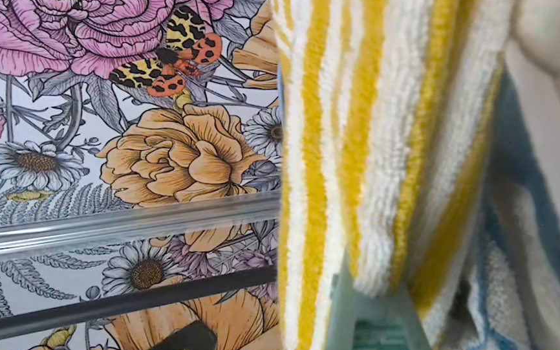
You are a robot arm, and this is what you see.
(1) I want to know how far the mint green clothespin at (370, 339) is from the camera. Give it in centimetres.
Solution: It's 10.1 cm away.
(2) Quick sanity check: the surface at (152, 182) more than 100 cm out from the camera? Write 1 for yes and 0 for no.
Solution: 0
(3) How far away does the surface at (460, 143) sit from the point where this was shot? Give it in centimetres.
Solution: 8.8 cm from the camera.
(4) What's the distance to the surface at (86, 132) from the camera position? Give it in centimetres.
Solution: Somewhere near 73.5 cm.
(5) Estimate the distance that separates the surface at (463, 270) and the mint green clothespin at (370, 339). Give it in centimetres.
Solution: Straight line: 4.1 cm.
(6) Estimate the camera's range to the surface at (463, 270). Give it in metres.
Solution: Looks like 0.123 m.
